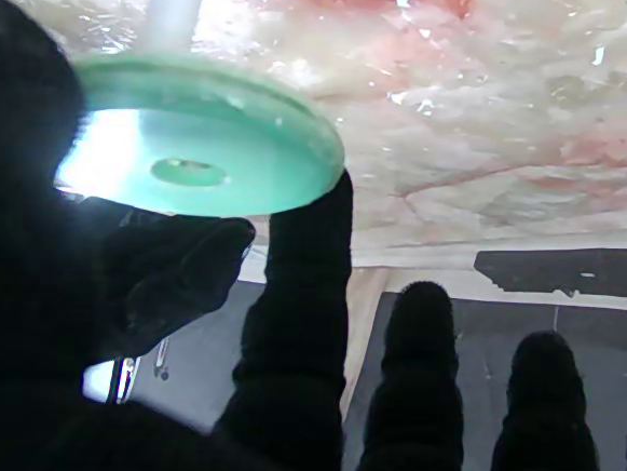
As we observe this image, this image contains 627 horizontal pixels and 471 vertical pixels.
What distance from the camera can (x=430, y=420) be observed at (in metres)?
0.12

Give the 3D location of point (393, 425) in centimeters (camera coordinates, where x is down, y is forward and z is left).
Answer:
(4.0, 12.5, -1.7)

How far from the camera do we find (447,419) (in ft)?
0.41

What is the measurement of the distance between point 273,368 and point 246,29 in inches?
6.58

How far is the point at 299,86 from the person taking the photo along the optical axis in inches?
11.49

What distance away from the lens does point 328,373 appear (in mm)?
134

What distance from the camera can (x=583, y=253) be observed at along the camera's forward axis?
54.3 centimetres

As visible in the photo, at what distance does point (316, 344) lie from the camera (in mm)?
135

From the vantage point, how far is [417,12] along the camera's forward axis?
21.8 centimetres

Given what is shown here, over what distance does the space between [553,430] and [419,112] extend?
8.42 inches

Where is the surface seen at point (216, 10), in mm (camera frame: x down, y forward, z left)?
(-90, 241, 38)

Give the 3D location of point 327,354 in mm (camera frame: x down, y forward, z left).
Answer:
(27, 135, -4)

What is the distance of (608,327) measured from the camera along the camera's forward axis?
1.672ft

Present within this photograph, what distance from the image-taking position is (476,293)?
647 mm
